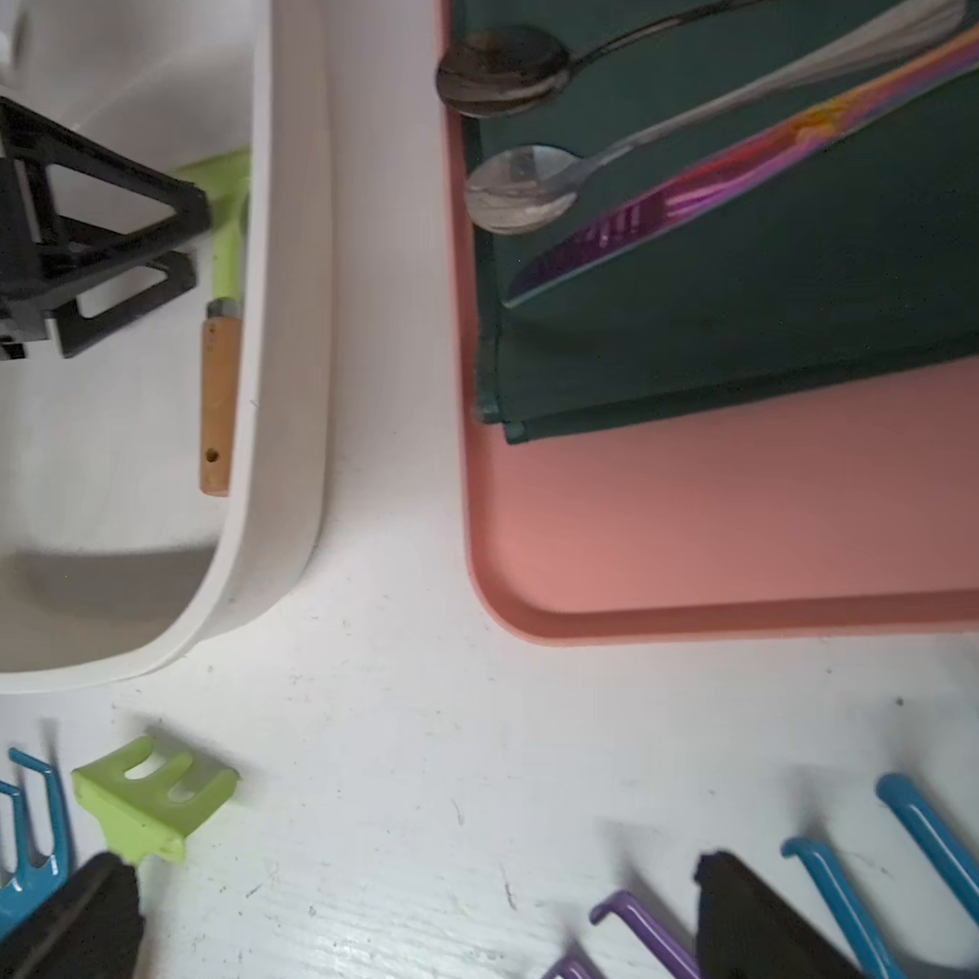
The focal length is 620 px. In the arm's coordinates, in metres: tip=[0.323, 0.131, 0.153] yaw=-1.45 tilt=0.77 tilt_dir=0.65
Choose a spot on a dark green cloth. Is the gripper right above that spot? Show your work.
Dark green cloth: at (859, 223)
Where the gripper would land: (587, 754)
Offset right in the image ≈ 0.095 m
Offset up in the image ≈ 0.160 m
Image right, in the arm's axes = (cos(yaw), sin(yaw)) = (cos(-1.45), sin(-1.45)) = (0.121, -0.993)
Image up, in the arm's axes = (-sin(yaw), cos(yaw)) = (0.993, 0.121)
Move = offset right * image right + offset up * image up = 0.095 * (0.121, -0.993) + 0.160 * (0.993, 0.121) = (0.170, -0.075) m
Goal = tip + move = (0.323, 0.131) + (0.170, -0.075) = (0.493, 0.056) m
Distance to move = sqrt(0.170^2 + (-0.075)^2) = 0.186 m
Lined up (within 0.02 m)? 0.186 >= 0.02, so no
